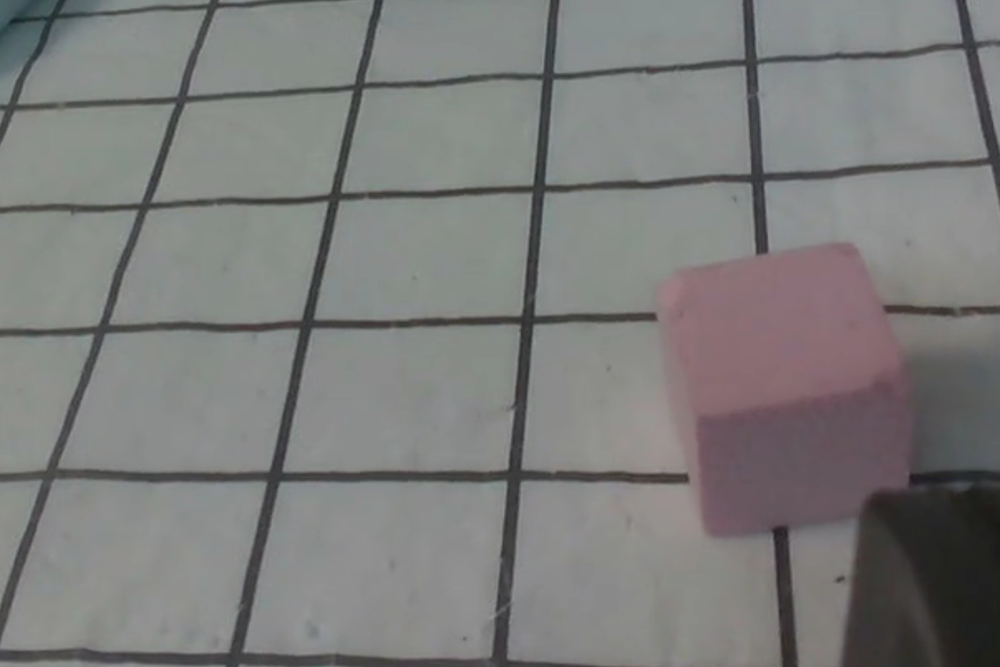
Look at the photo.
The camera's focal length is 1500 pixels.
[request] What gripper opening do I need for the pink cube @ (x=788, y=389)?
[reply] 1.5 inches.
